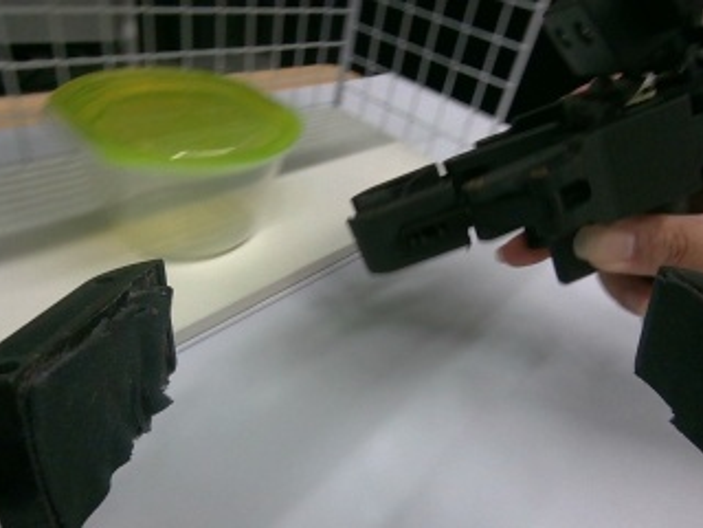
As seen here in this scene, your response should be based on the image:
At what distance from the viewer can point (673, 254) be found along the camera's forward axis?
0.501 ft

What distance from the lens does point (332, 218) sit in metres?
0.29

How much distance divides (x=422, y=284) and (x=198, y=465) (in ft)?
0.52

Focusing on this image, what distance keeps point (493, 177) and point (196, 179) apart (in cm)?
11.5

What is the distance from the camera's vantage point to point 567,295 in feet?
0.99

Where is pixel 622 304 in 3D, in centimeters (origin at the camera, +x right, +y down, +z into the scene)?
(11.1, 1.7, 19.2)

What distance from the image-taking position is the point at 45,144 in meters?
0.29

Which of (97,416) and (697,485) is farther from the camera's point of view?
(697,485)

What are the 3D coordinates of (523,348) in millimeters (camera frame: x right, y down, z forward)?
(93, 46, 255)

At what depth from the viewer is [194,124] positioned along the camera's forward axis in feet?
0.77

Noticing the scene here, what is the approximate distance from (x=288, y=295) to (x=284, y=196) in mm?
76

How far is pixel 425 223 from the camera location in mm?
166

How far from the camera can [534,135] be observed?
0.19m

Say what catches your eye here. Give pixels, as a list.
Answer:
- tub (174, 155)

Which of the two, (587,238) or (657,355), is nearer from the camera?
(657,355)

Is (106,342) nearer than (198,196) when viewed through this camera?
Yes

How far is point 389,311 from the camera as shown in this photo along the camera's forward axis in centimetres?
25.7

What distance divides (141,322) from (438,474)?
0.15 metres
